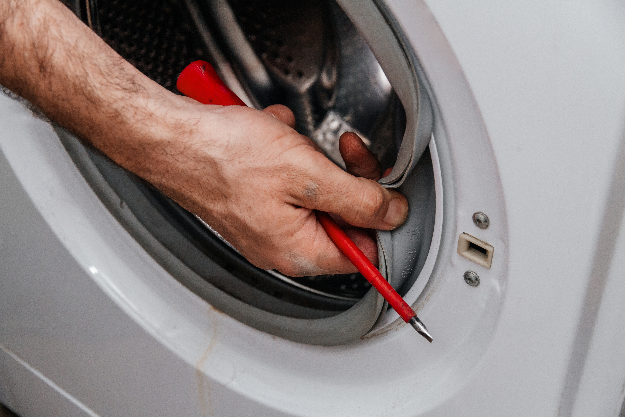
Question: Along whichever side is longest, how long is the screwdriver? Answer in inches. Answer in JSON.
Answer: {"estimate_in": 7.7}

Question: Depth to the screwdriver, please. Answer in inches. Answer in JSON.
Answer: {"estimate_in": 15.2}

